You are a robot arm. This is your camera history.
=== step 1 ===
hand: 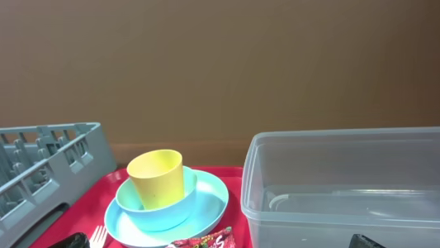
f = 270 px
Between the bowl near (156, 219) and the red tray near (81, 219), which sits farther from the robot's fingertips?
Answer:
the red tray
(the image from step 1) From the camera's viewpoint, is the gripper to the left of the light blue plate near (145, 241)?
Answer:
no
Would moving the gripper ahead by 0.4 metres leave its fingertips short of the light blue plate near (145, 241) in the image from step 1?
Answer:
no
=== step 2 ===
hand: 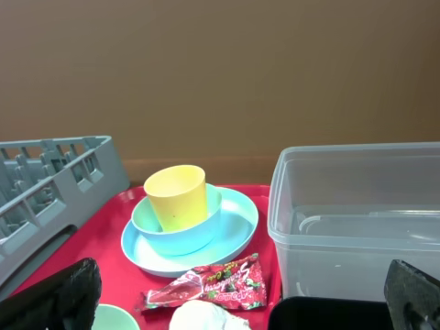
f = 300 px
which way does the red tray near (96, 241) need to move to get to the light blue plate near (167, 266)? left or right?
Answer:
right
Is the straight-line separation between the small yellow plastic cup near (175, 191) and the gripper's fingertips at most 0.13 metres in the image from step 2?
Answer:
no
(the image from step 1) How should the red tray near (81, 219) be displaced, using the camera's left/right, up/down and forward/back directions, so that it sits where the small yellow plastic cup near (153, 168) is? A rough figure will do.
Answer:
0.13 metres right; 0.08 metres up; 0.05 metres back
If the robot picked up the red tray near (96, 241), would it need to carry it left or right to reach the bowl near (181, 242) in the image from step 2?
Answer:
right
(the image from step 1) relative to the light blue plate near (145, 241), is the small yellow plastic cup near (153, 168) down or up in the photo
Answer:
up
